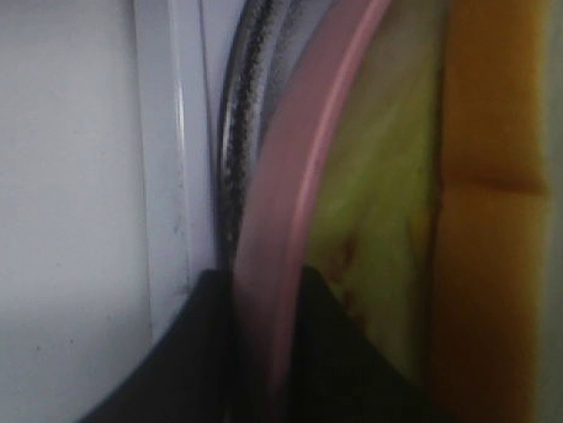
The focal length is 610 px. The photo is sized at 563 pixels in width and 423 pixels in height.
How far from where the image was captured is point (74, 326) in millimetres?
186

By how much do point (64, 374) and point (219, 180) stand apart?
7.7cm

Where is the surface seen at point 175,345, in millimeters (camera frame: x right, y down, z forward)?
(-15, 19, 89)

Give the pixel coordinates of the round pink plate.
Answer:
[285,204]

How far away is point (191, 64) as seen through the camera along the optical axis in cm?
15.7

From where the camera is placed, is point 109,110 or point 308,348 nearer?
point 308,348

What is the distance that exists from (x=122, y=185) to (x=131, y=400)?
0.13m

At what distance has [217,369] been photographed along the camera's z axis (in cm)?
8.7

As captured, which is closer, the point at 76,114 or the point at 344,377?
the point at 344,377

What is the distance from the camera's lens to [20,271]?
178 mm

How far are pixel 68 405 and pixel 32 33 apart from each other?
11.1 centimetres

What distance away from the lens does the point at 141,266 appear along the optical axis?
19.7 cm

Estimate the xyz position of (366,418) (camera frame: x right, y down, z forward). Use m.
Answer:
(0.009, 0.023, 0.073)

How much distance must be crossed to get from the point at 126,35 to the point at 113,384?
0.361 ft

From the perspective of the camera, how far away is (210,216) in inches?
6.16

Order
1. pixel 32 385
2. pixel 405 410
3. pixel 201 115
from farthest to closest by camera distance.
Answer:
1. pixel 32 385
2. pixel 201 115
3. pixel 405 410

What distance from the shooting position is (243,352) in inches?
3.91

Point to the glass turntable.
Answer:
[260, 31]

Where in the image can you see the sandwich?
(500,229)

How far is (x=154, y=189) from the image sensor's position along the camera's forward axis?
173 millimetres
